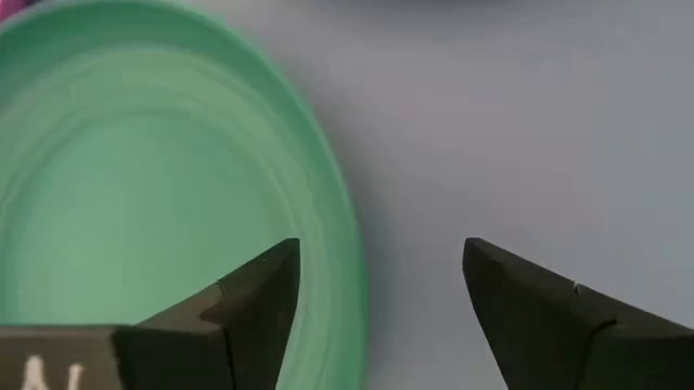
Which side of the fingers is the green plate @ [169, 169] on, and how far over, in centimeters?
10.1 cm to the left
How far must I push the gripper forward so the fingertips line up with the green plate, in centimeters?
7.3 cm
